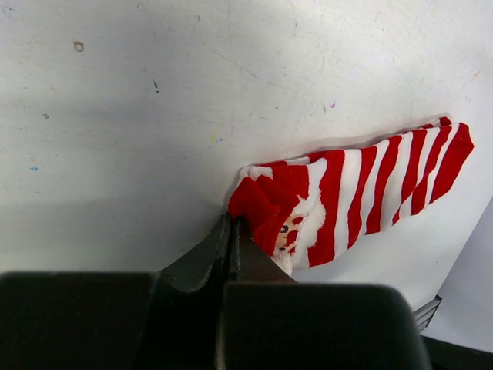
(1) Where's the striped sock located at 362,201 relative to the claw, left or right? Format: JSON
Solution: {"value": "right"}
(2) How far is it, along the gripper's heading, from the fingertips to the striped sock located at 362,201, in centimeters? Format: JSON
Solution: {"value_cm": 4.2}
